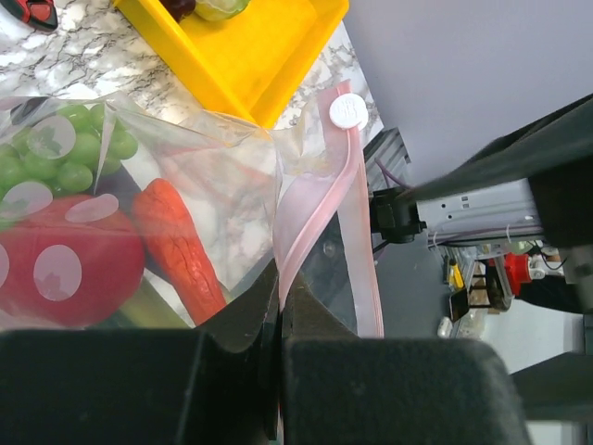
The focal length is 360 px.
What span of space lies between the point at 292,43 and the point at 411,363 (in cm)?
64.2

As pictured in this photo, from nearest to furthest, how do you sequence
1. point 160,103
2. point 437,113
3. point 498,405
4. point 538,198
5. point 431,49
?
point 498,405 < point 538,198 < point 160,103 < point 431,49 < point 437,113

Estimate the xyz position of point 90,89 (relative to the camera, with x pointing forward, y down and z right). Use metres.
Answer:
(0.354, -0.135, -0.206)

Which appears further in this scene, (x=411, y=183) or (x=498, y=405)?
(x=411, y=183)

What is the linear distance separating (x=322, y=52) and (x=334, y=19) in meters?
0.065

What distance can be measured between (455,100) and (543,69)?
6.10 inches

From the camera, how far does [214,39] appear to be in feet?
1.552

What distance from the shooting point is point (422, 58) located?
72.9cm

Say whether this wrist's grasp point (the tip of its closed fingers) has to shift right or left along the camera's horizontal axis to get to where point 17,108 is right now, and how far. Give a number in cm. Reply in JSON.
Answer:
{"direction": "left", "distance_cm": 23.2}

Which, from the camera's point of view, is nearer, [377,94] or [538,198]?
[538,198]

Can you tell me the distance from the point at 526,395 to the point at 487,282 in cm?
107.2

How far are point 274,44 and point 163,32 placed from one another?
226 mm

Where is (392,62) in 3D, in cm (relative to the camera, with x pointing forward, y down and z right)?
(76.0, -34.6, 19.7)

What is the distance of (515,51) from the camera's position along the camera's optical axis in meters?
0.644

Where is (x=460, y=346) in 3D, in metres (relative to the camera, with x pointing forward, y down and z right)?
(0.033, 0.011, 0.015)

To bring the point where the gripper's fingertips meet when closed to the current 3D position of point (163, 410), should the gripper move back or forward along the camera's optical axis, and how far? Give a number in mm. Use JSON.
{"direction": "back", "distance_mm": 119}

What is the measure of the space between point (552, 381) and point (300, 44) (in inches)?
23.18

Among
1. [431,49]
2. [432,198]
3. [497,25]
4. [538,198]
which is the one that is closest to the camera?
[432,198]

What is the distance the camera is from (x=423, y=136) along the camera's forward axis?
2.697 ft

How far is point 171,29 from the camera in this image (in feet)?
1.180

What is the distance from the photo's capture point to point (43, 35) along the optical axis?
329mm

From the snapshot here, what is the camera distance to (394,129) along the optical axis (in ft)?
2.760

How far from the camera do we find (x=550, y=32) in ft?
1.988

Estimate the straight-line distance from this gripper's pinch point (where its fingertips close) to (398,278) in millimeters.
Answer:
679

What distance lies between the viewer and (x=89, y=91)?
0.353 m

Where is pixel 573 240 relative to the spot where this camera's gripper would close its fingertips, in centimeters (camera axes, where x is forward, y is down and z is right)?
(1.6, -1.2, 13.2)

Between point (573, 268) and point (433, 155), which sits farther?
point (433, 155)
